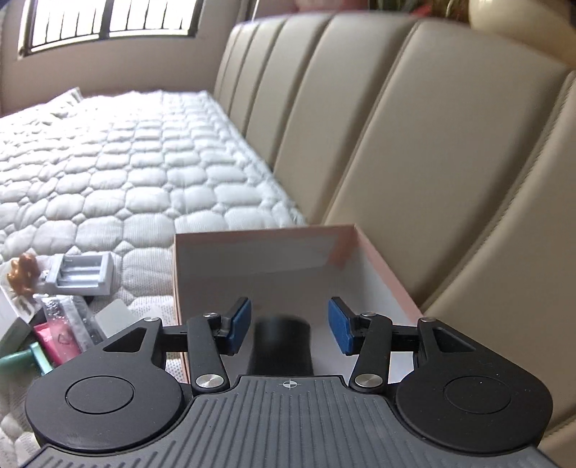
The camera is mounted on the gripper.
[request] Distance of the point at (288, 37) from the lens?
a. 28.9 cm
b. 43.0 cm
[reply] b
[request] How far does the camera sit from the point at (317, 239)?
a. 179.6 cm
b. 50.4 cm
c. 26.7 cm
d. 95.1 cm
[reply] c
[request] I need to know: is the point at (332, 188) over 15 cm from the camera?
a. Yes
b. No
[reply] a
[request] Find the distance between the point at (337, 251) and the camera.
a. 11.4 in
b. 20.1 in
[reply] a
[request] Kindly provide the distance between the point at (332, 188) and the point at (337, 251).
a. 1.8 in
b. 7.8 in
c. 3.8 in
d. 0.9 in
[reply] c
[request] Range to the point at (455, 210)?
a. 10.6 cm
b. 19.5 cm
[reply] b
